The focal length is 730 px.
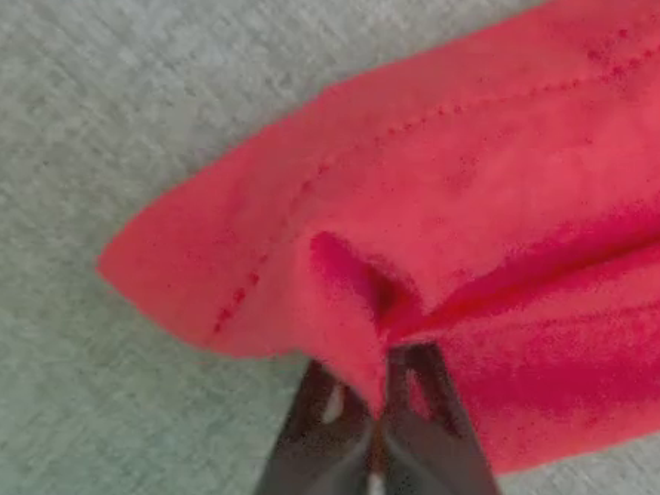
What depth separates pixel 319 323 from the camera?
0.315 ft

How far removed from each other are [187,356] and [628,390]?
0.074 m

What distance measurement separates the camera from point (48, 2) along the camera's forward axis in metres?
0.099

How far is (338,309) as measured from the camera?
9.9 cm

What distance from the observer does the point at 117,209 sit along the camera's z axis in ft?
0.342

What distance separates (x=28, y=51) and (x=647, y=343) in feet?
0.352

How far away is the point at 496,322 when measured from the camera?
0.367 ft

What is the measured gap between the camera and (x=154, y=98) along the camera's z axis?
0.103 metres

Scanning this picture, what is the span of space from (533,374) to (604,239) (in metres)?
0.025

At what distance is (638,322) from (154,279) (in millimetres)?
80

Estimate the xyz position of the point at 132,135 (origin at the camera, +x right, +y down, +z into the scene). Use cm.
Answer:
(-2.7, -1.6, 10.3)

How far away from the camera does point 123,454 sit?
4.31 inches

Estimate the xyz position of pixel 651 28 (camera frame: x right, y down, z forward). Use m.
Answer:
(0.052, -0.035, 0.114)

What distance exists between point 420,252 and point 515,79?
1.22 inches

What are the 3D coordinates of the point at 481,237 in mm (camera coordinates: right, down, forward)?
(23, -2, 109)

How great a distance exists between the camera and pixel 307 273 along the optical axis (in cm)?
9.9

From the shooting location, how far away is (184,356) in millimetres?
109
